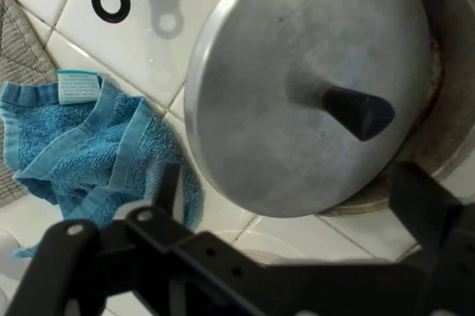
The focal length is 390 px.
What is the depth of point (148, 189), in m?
0.303
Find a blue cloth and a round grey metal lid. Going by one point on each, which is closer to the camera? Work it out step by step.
Blue cloth: pixel (89, 150), depth ≈ 28.7 cm
Round grey metal lid: pixel (309, 83), depth ≈ 19.9 cm
Comparison: 19.9 < 28.7
Closer to the camera: round grey metal lid
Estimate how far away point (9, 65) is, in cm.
31.9
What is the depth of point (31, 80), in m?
0.318
